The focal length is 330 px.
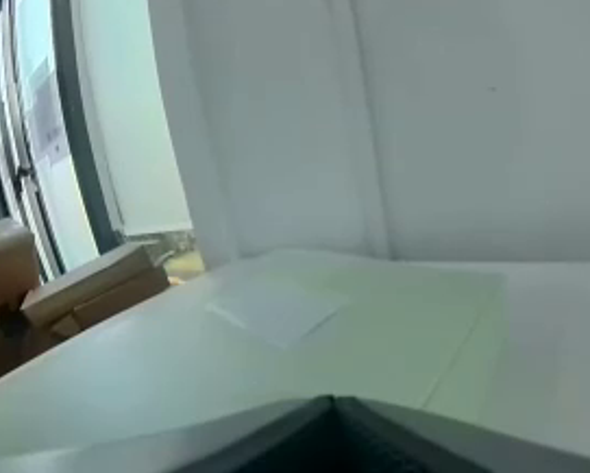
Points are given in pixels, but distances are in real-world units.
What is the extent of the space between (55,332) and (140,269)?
0.194 meters

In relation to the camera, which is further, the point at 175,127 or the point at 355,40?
the point at 175,127

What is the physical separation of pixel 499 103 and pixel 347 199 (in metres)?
0.249

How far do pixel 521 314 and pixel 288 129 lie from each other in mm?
405

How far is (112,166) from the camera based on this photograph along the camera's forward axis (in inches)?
53.90

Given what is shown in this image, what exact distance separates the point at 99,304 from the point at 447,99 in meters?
0.650

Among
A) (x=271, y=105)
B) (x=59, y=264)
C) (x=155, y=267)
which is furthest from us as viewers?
(x=59, y=264)

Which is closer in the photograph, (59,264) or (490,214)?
(490,214)

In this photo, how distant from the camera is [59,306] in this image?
1.699 feet

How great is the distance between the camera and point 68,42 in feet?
4.046

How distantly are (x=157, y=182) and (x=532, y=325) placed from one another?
4.154ft

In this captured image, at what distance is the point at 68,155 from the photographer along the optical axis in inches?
57.76

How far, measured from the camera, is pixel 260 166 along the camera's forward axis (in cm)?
54.3

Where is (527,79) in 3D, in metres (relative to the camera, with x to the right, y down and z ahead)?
(0.274, -0.190, 0.310)

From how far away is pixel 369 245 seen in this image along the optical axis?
1.597 feet

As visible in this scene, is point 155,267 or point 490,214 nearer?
point 490,214

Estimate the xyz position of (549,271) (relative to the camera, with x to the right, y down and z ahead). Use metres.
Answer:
(0.289, 0.041, 0.307)

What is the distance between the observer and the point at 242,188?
0.574 m

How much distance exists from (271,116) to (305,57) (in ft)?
0.350

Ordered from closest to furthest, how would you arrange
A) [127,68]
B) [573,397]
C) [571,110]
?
[573,397] → [571,110] → [127,68]

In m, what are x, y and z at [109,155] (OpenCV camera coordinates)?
(-0.825, -0.351, 1.357)

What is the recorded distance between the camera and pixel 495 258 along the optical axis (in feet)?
1.288

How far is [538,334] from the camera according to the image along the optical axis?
8.91 inches
